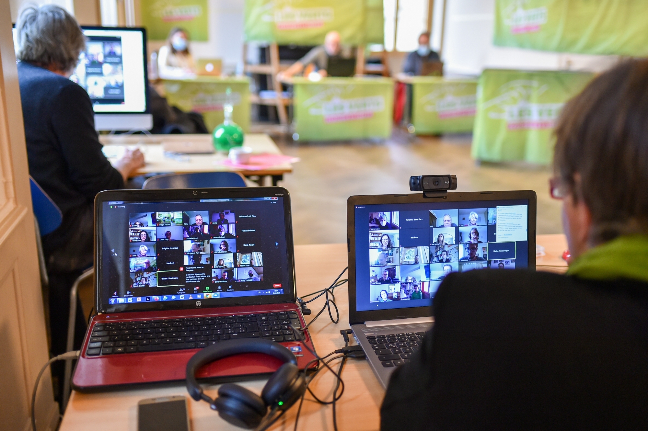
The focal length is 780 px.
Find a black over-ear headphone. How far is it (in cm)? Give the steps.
Position in the image: (241, 397)
Endpoints: (186, 379), (304, 386)
Apparent size = √((304 - 186)² + (386 - 379)²) = 118 px
True size ≈ 17.9 cm
Distance from the camera = focal length · true size / apparent size = 780 · 17.9 / 118 = 118.3 cm
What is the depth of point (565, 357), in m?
0.948
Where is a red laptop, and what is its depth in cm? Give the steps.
Position in the image: (188, 284)
Endpoints: (72, 379), (289, 228)
Apparent size = √((289 - 72)² + (379 - 228)²) = 264 px
True size ≈ 48.3 cm
Distance from the camera = focal length · true size / apparent size = 780 · 48.3 / 264 = 142.7 cm
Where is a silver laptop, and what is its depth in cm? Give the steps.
Position in the image: (424, 260)
Endpoints: (348, 318), (527, 190)
Apparent size = √((527 - 348)² + (318 - 190)²) = 220 px
True size ≈ 40.4 cm
Distance from the camera = focal length · true size / apparent size = 780 · 40.4 / 220 = 143.2 cm
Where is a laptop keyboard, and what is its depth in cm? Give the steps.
Position in the image: (188, 332)
Endpoints: (89, 342), (299, 324)
Apparent size = √((299 - 89)² + (342 - 324)²) = 211 px
True size ≈ 36.4 cm
Distance from the camera = focal length · true size / apparent size = 780 · 36.4 / 211 = 134.6 cm
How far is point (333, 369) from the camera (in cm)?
131.6
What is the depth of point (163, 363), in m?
1.270
